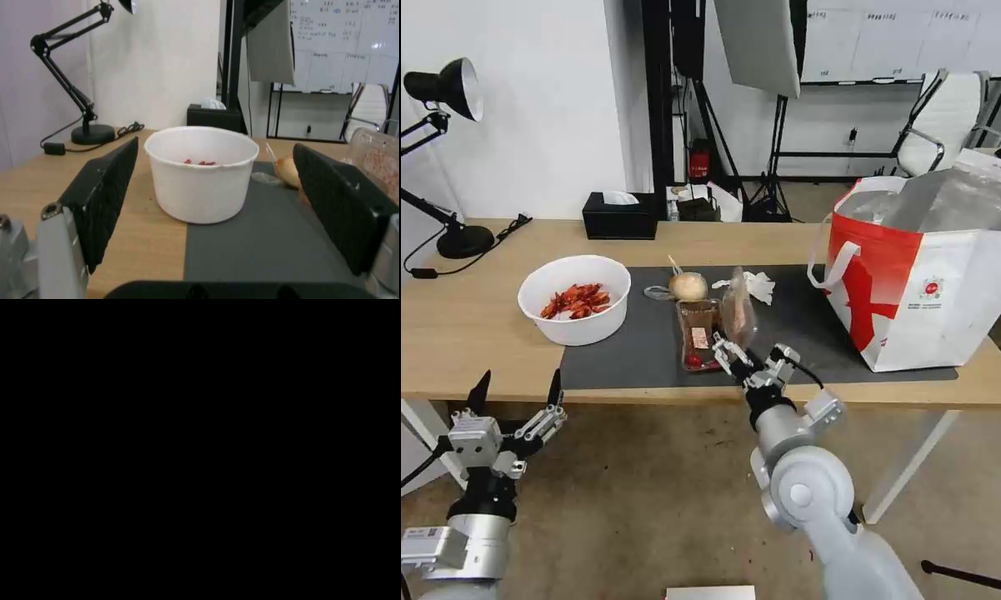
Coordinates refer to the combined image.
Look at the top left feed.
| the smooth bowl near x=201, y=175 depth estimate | 32 cm |
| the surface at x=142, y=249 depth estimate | 31 cm |
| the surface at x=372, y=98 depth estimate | 227 cm |
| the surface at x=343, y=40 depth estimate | 257 cm |
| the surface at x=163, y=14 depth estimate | 79 cm |
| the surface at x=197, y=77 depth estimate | 84 cm |
